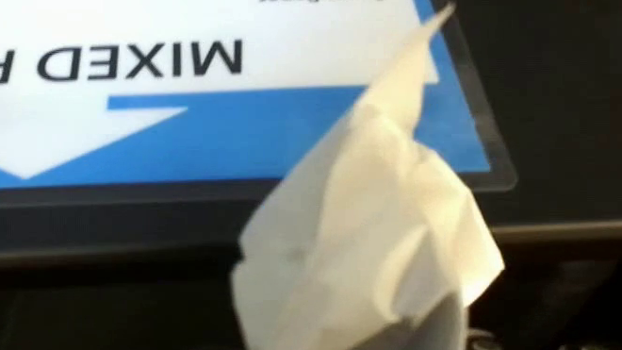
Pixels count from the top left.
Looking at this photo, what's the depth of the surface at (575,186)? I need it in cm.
21.8 cm
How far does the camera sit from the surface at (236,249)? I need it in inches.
7.7 in
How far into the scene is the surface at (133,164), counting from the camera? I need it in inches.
8.2 in
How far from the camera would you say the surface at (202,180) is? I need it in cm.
20.6 cm
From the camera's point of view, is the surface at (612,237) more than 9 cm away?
yes
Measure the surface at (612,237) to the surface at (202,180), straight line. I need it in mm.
121 mm
